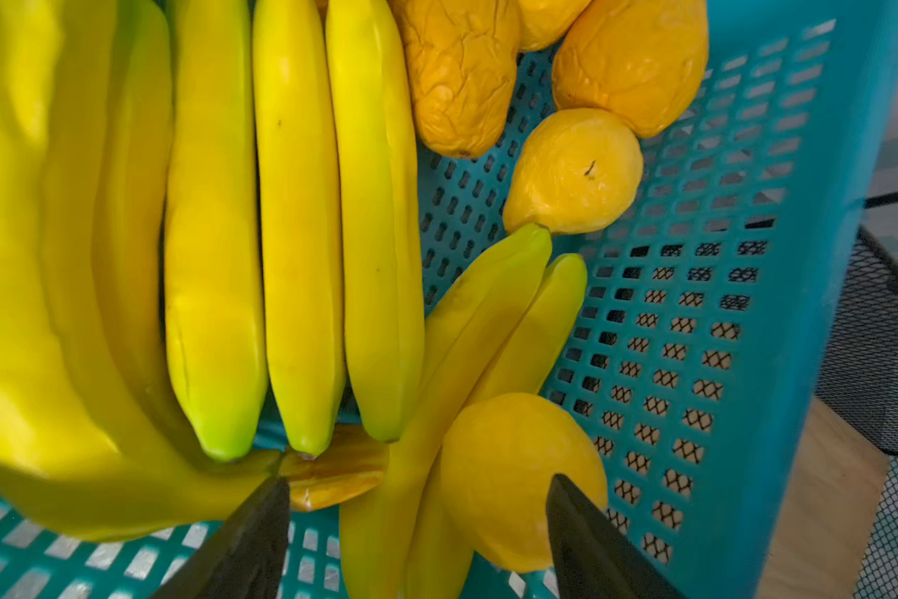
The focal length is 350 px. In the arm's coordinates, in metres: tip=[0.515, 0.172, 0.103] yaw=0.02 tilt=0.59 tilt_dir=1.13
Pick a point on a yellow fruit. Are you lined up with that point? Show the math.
Yellow fruit: pixel (633, 53)
Going straight down, the gripper lands at: (380, 444)
Gap right in the image: about 0.102 m
Gap up in the image: about 0.151 m
Image right, in the arm's axes = (cos(yaw), sin(yaw)) = (cos(0.02), sin(0.02)) = (1.000, 0.020)
Image up, in the arm's axes = (-sin(yaw), cos(yaw)) = (-0.020, 1.000)
Move = gap right * image right + gap up * image up = 0.102 * (1.000, 0.020) + 0.151 * (-0.020, 1.000) = (0.099, 0.153) m
New position = tip + move = (0.515, 0.172) + (0.099, 0.153) = (0.614, 0.325) m
Length of the move = sqrt(0.099^2 + 0.153^2) = 0.182 m
Lined up (within 0.02 m)? 0.182 >= 0.02, so no
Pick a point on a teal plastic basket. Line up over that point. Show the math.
Teal plastic basket: pixel (685, 372)
Going straight down, the gripper lands at: (380, 444)
Gap right in the image: about 0.110 m
Gap up in the image: about 0.027 m
Image right, in the arm's axes = (cos(yaw), sin(yaw)) = (cos(0.02), sin(0.02)) = (1.000, 0.020)
Image up, in the arm's axes = (-sin(yaw), cos(yaw)) = (-0.020, 1.000)
Move = gap right * image right + gap up * image up = 0.110 * (1.000, 0.020) + 0.027 * (-0.020, 1.000) = (0.109, 0.029) m
New position = tip + move = (0.515, 0.172) + (0.109, 0.029) = (0.624, 0.201) m
Length of the move = sqrt(0.109^2 + 0.029^2) = 0.113 m
Already lined up (within 0.02 m)? 0.113 >= 0.02, so no
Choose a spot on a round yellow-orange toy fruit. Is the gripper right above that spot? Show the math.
Round yellow-orange toy fruit: pixel (459, 35)
Going straight down, the gripper lands at: (380, 444)
Gap right in the image: about 0.027 m
Gap up in the image: about 0.147 m
Image right, in the arm's axes = (cos(yaw), sin(yaw)) = (cos(0.02), sin(0.02)) = (1.000, 0.020)
Image up, in the arm's axes = (-sin(yaw), cos(yaw)) = (-0.020, 1.000)
Move = gap right * image right + gap up * image up = 0.027 * (1.000, 0.020) + 0.147 * (-0.020, 1.000) = (0.024, 0.148) m
New position = tip + move = (0.515, 0.172) + (0.024, 0.148) = (0.539, 0.320) m
Length of the move = sqrt(0.024^2 + 0.148^2) = 0.150 m
Lined up (within 0.02 m)? 0.150 >= 0.02, so no
